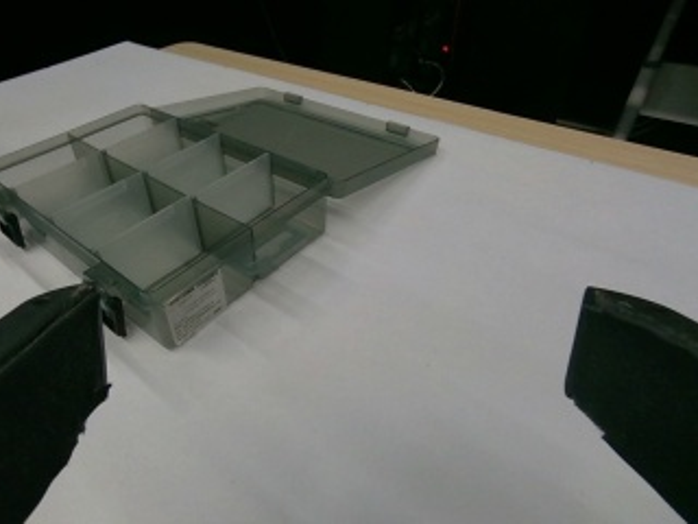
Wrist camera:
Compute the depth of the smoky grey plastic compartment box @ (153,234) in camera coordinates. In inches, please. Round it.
The camera is 10 in from the smoky grey plastic compartment box @ (153,234).
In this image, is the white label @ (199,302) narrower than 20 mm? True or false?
false
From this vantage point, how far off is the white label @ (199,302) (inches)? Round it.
Close to 9 in.
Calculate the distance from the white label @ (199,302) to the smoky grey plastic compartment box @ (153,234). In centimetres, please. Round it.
5 cm
